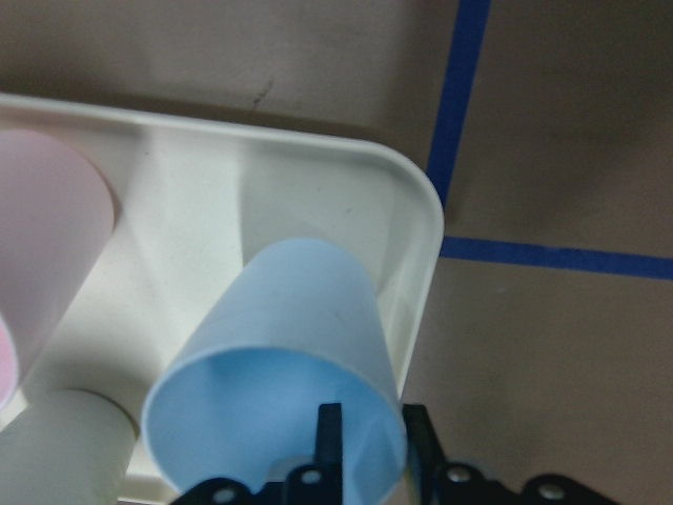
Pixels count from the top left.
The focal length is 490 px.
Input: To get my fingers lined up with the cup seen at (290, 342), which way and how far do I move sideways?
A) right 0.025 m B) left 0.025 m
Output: B)
